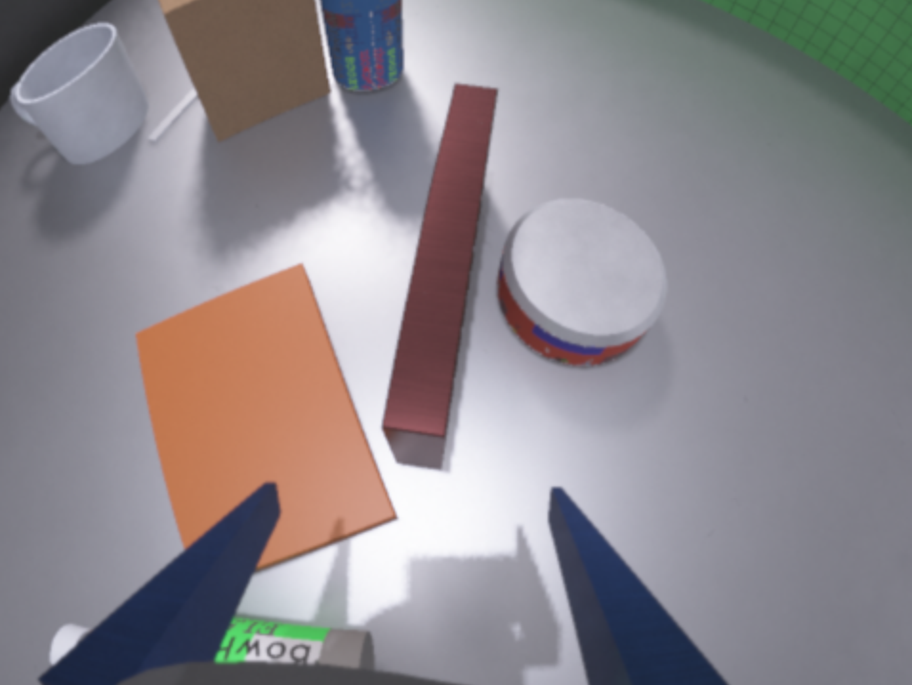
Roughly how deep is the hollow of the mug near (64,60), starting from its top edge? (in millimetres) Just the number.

71

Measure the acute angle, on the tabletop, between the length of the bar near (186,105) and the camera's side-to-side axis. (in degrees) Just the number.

66

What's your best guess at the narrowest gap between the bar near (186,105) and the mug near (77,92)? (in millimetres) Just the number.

22

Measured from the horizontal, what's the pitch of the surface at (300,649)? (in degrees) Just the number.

57

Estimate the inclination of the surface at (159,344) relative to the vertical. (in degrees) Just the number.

90

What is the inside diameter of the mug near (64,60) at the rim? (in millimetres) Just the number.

81

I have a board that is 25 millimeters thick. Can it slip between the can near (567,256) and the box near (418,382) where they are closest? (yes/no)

No.

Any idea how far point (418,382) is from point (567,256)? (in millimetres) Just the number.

112

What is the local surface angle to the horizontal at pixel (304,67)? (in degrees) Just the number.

90

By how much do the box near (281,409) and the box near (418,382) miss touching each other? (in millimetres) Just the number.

8

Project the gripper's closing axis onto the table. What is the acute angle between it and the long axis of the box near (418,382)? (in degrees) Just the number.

82

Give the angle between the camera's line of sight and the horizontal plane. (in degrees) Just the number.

67

